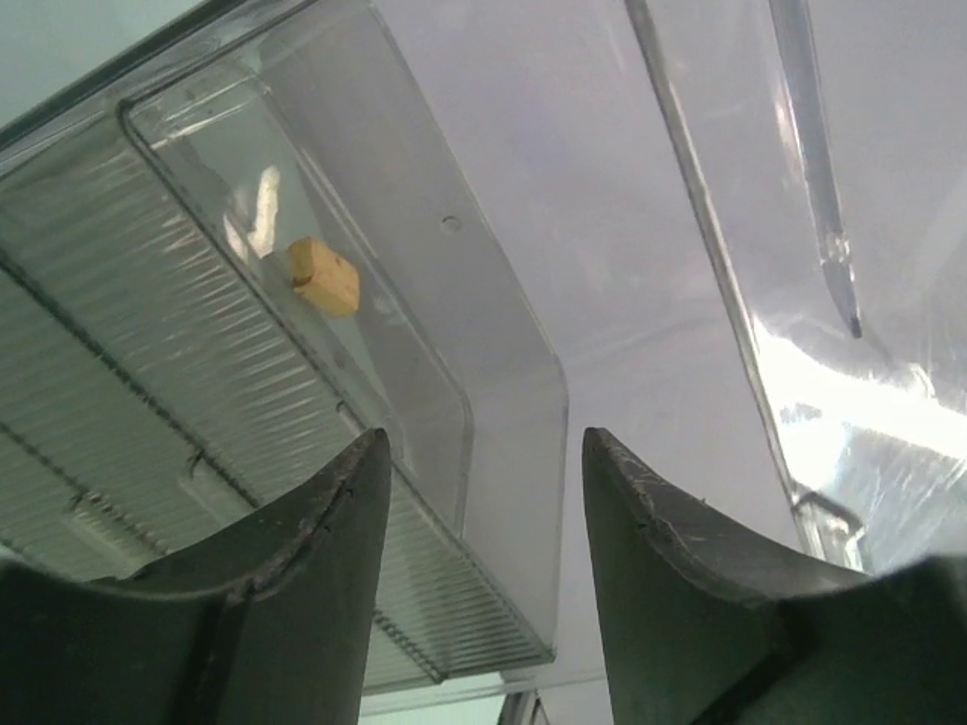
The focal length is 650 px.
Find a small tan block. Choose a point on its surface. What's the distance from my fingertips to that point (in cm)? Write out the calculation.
Where the fingertips would meet: pixel (490, 442), depth ≈ 14.9 cm
Small tan block: pixel (327, 278), depth ≈ 26.5 cm
Ahead = object depth - fingertip depth = 26.5 - 14.9 = 11.6 cm
Right of the fingertips ≈ -6.8 cm
Down from the fingertips ≈ -5.3 cm
Straight-line distance = √(ahead² + right² + down²) = √(11.6² + (-6.8)² + (-5.3)²) = 14.5 cm
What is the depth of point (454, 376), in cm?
37.8
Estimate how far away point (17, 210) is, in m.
0.14
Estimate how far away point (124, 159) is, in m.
0.14
